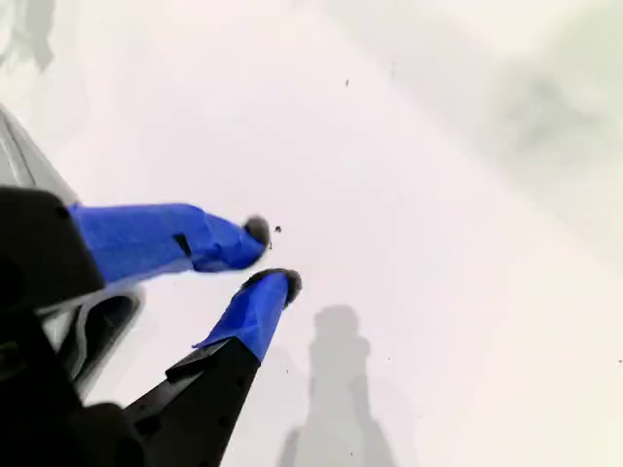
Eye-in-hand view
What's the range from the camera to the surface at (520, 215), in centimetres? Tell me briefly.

The camera sees the surface at (520, 215) at a depth of 16.3 cm.

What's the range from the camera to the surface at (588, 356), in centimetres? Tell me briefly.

The camera sees the surface at (588, 356) at a depth of 14.3 cm.

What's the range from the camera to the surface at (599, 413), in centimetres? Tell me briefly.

The camera sees the surface at (599, 413) at a depth of 13.8 cm.

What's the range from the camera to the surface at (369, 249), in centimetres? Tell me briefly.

The camera sees the surface at (369, 249) at a depth of 18.4 cm.

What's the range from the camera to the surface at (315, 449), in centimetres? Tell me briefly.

The camera sees the surface at (315, 449) at a depth of 16.9 cm.

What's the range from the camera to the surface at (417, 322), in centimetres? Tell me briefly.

The camera sees the surface at (417, 322) at a depth of 16.7 cm.

